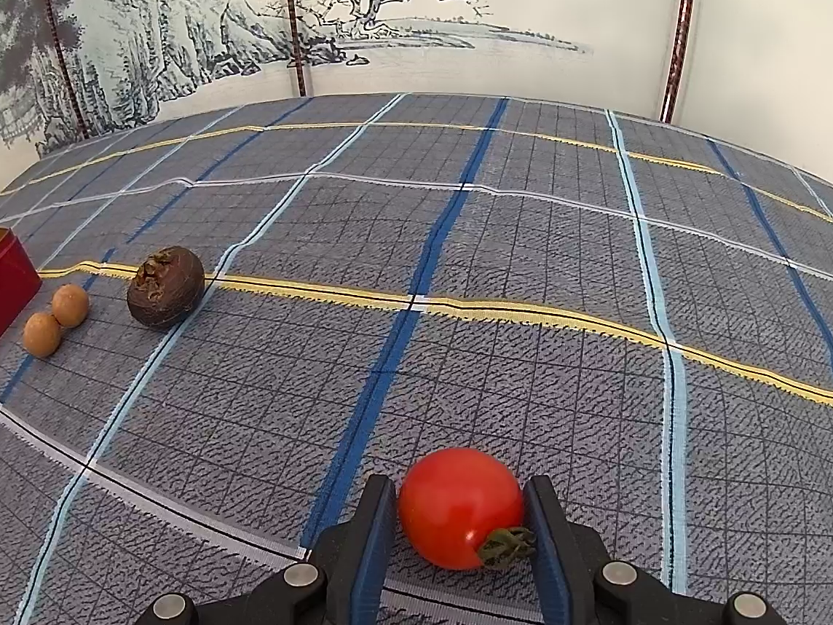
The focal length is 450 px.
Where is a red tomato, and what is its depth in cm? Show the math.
Pixel: (458, 494)
Edges: (415, 547), (499, 462)
Size in the image = √((499 − 415)² + (547 − 462)²) = 120 px
True size ≈ 2.9 cm
Distance = focal length × true size ÷ size in the image = 450 × 2.9 ÷ 120 = 10.9 cm
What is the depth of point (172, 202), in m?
0.260
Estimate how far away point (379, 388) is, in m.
0.154
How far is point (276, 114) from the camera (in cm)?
37.5
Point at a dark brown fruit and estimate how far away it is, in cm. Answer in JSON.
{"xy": [167, 287], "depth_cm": 16.5}
